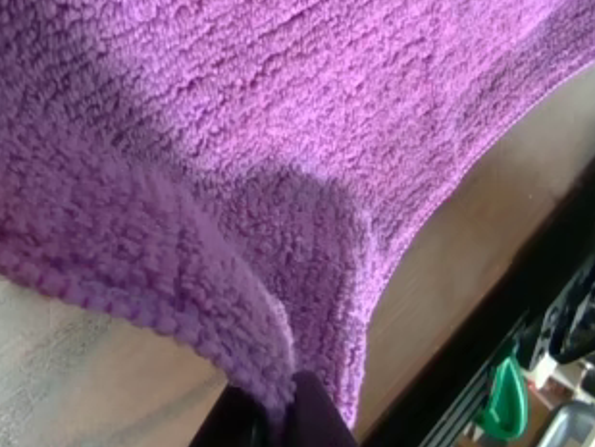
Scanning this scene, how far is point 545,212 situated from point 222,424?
1.138 feet

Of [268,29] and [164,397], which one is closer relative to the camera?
[268,29]

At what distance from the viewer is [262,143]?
0.139 metres

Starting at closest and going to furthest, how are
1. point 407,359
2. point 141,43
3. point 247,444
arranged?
1. point 247,444
2. point 141,43
3. point 407,359

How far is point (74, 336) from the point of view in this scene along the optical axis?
5.04 inches

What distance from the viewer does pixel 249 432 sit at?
7.4 centimetres

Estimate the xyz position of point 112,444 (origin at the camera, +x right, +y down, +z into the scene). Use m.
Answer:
(-0.046, 0.054, 0.155)

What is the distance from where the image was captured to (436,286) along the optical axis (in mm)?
288

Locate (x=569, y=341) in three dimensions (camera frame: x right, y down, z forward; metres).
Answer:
(0.165, 0.072, 0.392)

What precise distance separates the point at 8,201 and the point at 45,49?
0.023 meters

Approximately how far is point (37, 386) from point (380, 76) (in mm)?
109

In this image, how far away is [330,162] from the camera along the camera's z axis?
0.530ft

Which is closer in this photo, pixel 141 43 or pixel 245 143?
pixel 141 43

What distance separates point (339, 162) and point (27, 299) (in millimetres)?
84

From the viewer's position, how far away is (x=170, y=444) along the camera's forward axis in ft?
0.577

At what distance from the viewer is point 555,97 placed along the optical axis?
295mm

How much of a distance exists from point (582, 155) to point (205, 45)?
0.337 metres

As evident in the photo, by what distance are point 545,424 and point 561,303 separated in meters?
1.774

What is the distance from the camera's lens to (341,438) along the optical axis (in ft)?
0.239

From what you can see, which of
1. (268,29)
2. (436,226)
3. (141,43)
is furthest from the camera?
(436,226)

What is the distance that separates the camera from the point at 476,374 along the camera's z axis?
336 millimetres

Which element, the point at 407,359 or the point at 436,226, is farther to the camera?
the point at 407,359

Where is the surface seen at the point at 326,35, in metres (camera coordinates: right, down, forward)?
(0.006, -0.043, 0.139)
